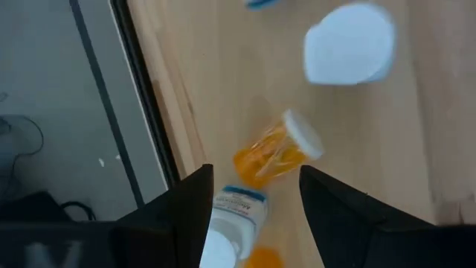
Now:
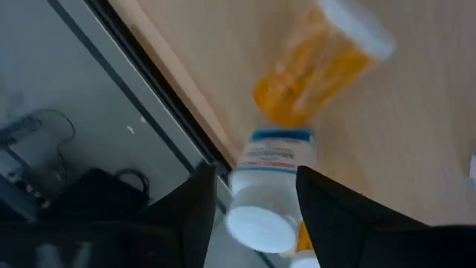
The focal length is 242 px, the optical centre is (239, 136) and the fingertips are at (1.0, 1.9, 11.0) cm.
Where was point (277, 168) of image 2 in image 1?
[236, 212]
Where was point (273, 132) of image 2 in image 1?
[240, 189]
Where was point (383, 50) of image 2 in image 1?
[315, 154]
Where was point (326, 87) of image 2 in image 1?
[279, 166]
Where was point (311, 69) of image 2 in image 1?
[272, 152]
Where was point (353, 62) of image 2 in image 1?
[297, 156]
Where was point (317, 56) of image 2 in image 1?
[278, 146]
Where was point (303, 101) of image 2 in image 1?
[263, 172]
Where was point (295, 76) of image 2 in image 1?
[262, 154]
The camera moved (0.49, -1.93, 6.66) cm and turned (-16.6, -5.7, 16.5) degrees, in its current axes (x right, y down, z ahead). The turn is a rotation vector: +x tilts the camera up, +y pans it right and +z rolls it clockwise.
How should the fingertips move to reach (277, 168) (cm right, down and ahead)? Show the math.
In image 1: (236, 212)
Lens distortion: small
Corrected for the turn = (236, 212) rotated by (16.6, 5.7, -16.5) degrees = (271, 135)
Shift in y = 135 - 168 = -33 px
Pixels from centre = 135 - 136 = -1 px
Depth = (focal length · move down - pixels from centre · move ahead) / shift = (242 · (-1.93) - (-1) · 6.66) / (-33) = (-467.06 - (-6.66)) / (-33) = -460.4 / (-33) = 14.0 cm
Right of the camera = (x - centre x) · depth / focal length = (277 - 239) · 14.0 / 242 = 2.2 cm
Down from the camera = (y - centre y) · depth / focal length = (168 - 136) · 14.0 / 242 = 1.9 cm
From the fingertips = (right, down, depth) - fingertips = (2.2, 1.9, 14.0) - (1.0, 1.9, 11.0) = (1.2, 0.0, 3.0) cm
Would the fingertips close on that exact spot? no
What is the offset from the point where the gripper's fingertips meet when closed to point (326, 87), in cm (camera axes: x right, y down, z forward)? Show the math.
In image 1: (279, 166)
Lens distortion: small
Corrected for the turn = (279, 166) rotated by (16.6, 5.7, -16.5) degrees = (302, 79)
Shift in x = 302 - 326 = -24 px
Pixels from centre = 302 - 239 = 63 px
Depth = (focal length · move right - pixels from centre · move ahead) / shift = (242 · 0.49 - 63 · 6.66) / (-24) = (118.58 - 419.58) / (-24) = -301 / (-24) = 12.5 cm
Right of the camera = (x - centre x) · depth / focal length = (326 - 239) · 12.5 / 242 = 4.5 cm
Down from the camera = (y - centre y) · depth / focal length = (87 - 136) · 12.5 / 242 = -2.5 cm
From the fingertips = (right, down, depth) - fingertips = (4.5, -2.5, 12.5) - (1.0, 1.9, 11.0) = (3.5, -4.4, 1.5) cm
Would the fingertips close on that exact spot? no
